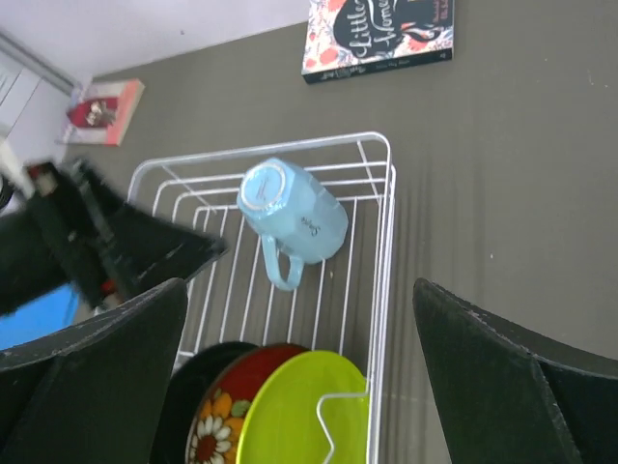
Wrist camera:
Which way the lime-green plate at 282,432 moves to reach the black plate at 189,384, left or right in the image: left.
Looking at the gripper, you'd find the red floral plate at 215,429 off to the left in this shot.
